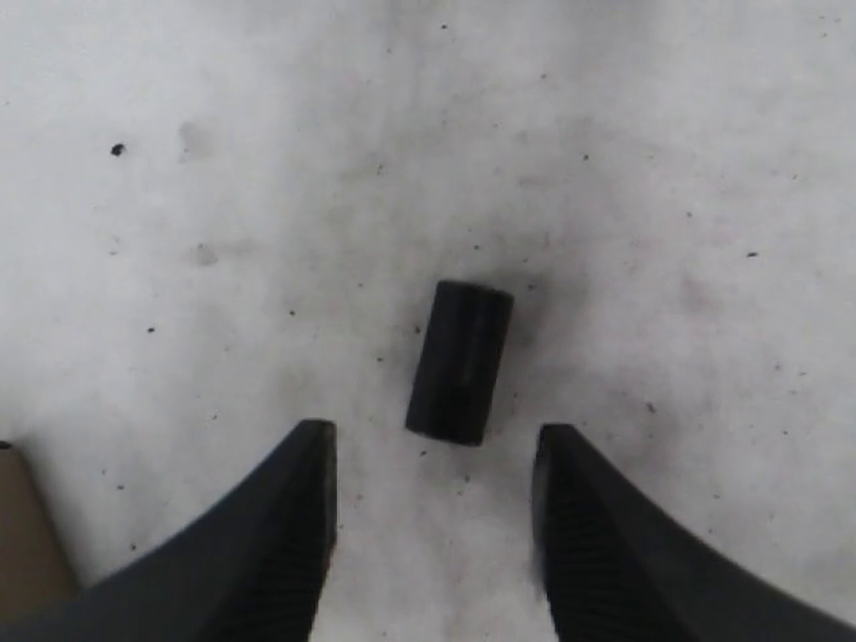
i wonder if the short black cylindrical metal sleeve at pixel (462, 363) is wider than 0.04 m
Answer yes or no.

No.

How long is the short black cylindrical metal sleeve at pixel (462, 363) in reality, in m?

The longest measurement of the short black cylindrical metal sleeve at pixel (462, 363) is around 0.034 m.

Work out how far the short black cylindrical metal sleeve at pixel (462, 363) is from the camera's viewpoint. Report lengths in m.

The short black cylindrical metal sleeve at pixel (462, 363) appears at a camera distance of 0.139 m.

